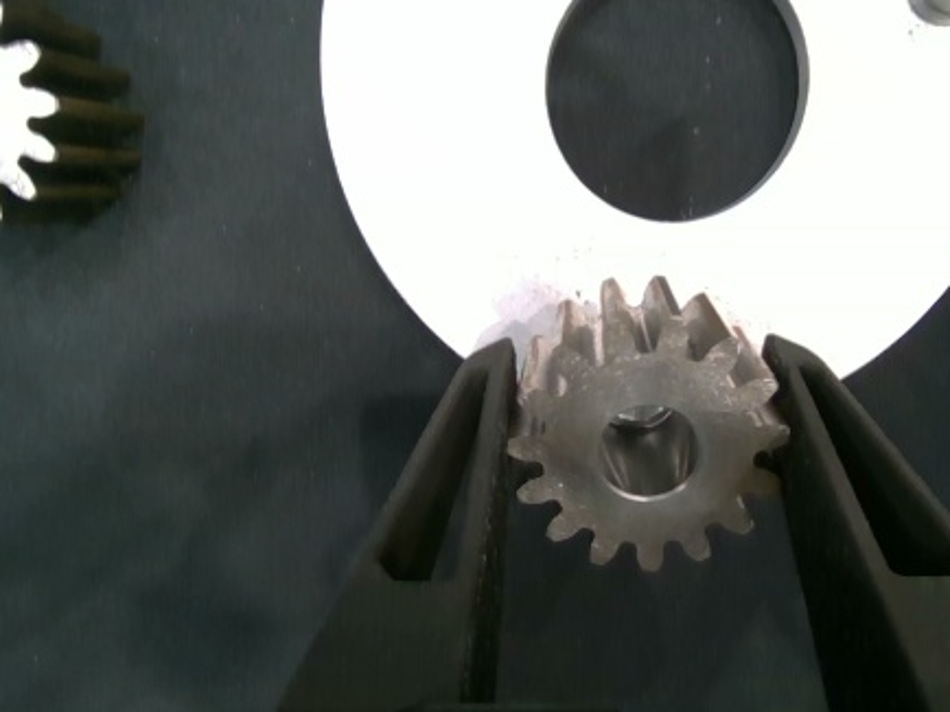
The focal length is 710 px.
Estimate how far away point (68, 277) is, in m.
0.157
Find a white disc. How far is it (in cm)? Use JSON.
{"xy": [830, 259], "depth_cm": 14.3}
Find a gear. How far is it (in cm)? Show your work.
Location: (651, 423)
Opposite edges: (521, 402), (777, 446)
Span in the image = √((777 − 521)² + (446 − 402)²) = 260 px
Actual span ≈ 3.8 cm
Distance = focal length × actual span ÷ span in the image = 710 × 3.8 ÷ 260 = 10.4 cm
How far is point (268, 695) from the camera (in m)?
0.188
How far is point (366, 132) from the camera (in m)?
0.138
